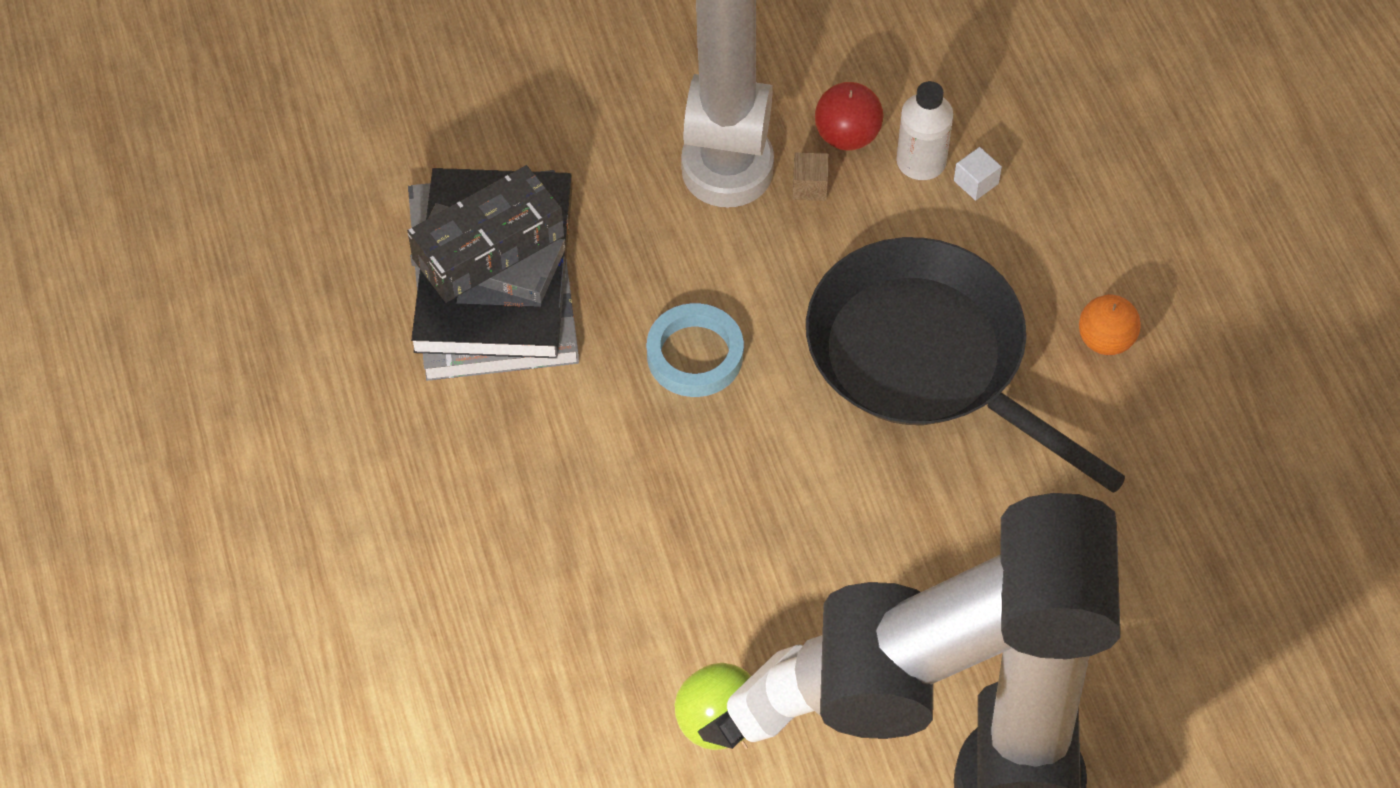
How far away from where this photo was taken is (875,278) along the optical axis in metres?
2.79

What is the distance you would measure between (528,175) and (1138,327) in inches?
26.89

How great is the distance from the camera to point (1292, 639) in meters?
2.57

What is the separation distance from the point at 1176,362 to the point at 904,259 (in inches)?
12.58

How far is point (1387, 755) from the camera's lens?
2504 mm

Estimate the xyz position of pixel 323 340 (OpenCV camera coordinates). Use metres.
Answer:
(-0.416, -0.059, 2.757)

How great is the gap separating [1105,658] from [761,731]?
1.521ft

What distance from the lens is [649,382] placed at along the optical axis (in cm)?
272.9

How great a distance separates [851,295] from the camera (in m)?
2.78

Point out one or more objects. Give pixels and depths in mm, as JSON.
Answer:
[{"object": "box", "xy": [486, 233], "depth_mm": 2674}]

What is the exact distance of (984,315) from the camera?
2768 mm

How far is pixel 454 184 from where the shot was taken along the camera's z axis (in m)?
2.80

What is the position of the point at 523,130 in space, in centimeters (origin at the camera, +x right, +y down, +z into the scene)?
(-20.5, -30.6, 290.4)

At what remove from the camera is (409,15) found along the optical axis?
2992 millimetres

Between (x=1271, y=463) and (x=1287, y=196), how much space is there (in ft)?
1.16

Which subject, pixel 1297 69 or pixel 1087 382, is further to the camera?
pixel 1297 69

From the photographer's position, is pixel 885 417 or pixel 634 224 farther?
pixel 634 224

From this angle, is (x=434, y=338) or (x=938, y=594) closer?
(x=938, y=594)
